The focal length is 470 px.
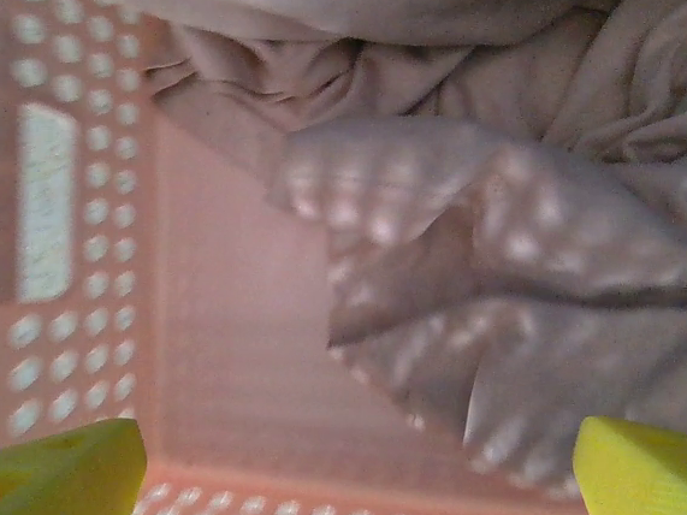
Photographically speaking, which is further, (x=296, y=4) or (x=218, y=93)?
(x=218, y=93)

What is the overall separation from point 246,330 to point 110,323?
0.056 meters

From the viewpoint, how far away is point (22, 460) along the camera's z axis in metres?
0.074

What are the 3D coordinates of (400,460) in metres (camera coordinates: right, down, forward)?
(0.024, 0.085, 0.194)

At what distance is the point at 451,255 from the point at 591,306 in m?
0.058

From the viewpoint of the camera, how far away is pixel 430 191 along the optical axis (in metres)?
0.144

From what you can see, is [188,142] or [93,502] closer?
[93,502]

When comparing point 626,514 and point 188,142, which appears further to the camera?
point 188,142

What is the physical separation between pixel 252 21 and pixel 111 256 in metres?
0.110

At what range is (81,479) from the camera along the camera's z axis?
74mm

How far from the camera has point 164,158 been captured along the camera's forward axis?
22.7 centimetres

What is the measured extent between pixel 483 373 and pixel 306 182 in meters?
0.086

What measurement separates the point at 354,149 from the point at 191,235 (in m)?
0.108

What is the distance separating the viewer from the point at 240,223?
21.6 cm

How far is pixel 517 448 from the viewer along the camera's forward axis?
5.96 inches

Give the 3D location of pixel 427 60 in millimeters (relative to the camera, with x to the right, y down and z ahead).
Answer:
(32, -75, 180)

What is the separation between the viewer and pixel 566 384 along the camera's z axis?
0.144m

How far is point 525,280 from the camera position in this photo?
0.148m

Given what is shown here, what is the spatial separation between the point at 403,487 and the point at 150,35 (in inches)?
8.84

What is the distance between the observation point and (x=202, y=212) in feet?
0.725

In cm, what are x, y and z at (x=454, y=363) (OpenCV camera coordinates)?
(3.8, 3.7, 16.1)

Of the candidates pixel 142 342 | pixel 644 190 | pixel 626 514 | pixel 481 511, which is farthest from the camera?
pixel 142 342

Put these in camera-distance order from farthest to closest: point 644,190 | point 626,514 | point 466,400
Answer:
1. point 466,400
2. point 644,190
3. point 626,514
